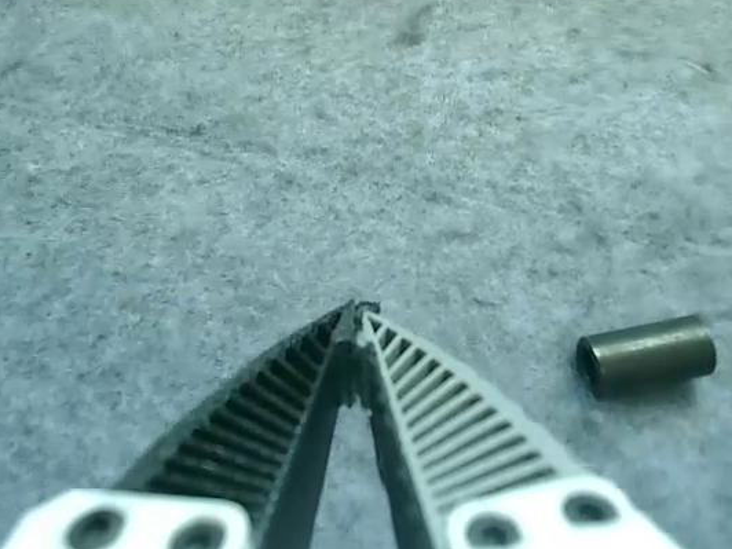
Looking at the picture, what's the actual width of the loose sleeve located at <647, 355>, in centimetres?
1.6
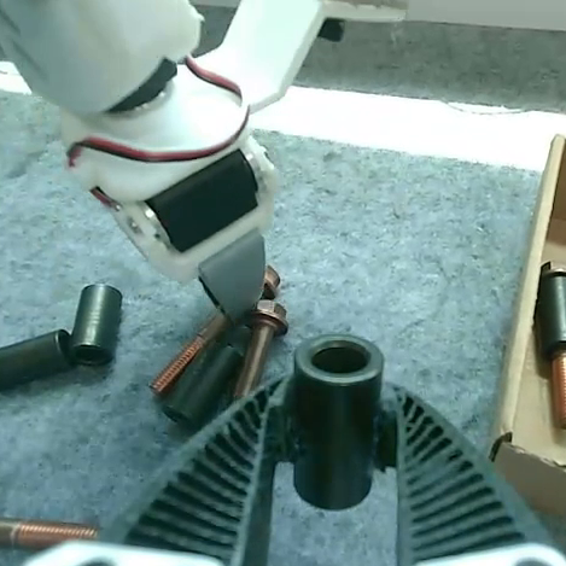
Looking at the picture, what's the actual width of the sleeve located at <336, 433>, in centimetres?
1.8
